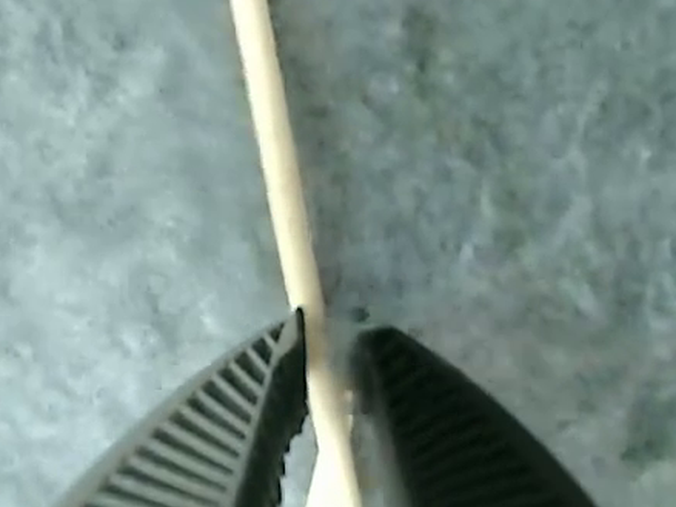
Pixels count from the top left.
Relative to the camera, the spot at pixel (202,427) sits at a depth of 10.0 cm.
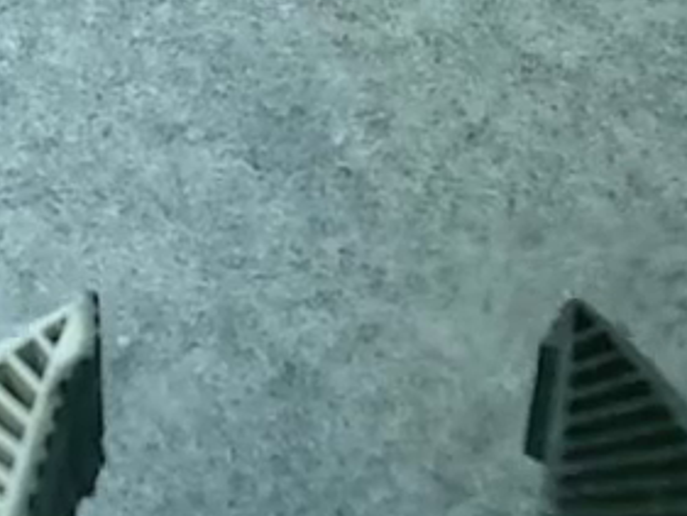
Relative to the camera, the spot at pixel (338,133) sits at a depth of 17.7 cm.
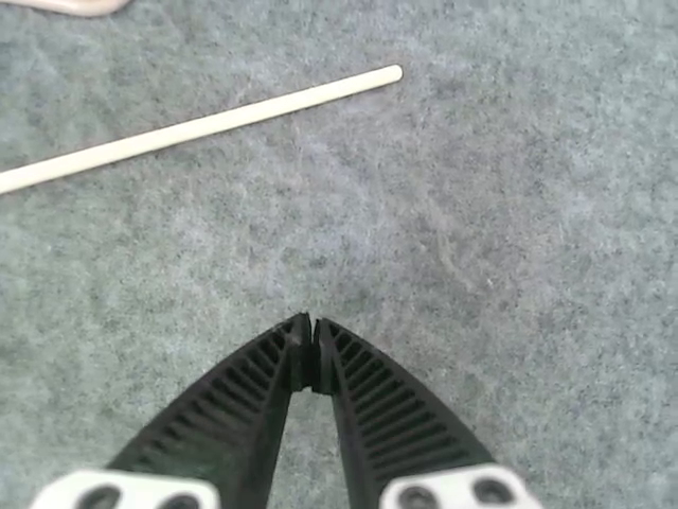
Relative to the camera, the spot at pixel (167,372) sits at a depth of 14.9 cm.
